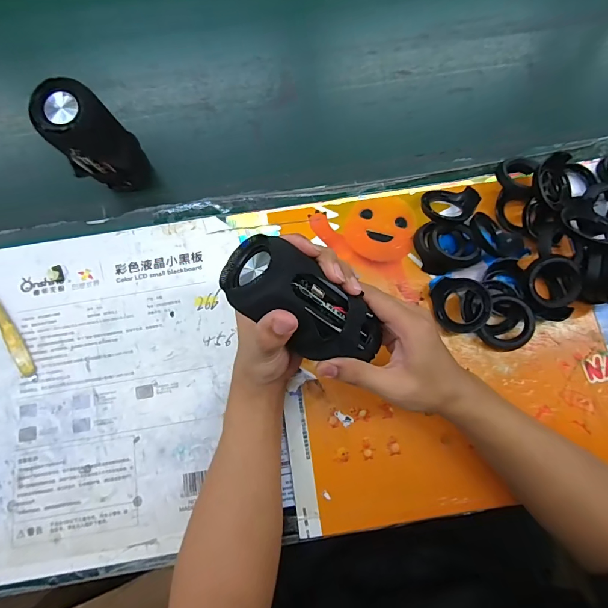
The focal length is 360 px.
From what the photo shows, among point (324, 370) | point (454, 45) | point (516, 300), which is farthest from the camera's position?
point (454, 45)

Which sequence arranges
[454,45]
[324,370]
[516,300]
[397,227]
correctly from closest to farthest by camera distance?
[324,370] < [516,300] < [397,227] < [454,45]

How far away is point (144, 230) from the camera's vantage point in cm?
46.2

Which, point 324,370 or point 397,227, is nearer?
point 324,370

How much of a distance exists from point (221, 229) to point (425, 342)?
285 mm

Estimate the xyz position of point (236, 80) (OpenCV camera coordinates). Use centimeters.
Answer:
(-9.8, -32.7, 51.6)

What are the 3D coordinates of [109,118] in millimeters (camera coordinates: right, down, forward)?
(-207, -200, 385)

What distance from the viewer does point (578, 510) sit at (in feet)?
1.064

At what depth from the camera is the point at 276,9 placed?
2.228 ft

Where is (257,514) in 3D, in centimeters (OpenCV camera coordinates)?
(-4.2, 19.1, 34.5)

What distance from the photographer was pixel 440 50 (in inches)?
20.20

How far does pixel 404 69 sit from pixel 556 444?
508 millimetres

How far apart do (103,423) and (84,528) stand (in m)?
0.106

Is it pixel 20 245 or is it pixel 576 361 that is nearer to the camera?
pixel 576 361

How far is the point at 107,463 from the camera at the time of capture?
415mm

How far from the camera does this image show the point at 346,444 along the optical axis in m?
0.406

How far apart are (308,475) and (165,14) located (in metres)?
0.723

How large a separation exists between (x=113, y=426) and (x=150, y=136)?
379 millimetres

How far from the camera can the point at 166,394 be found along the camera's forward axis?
425mm

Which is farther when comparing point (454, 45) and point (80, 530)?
point (454, 45)

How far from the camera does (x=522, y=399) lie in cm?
40.8

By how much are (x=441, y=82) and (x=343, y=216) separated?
25.7 cm

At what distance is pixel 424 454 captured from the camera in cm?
40.3
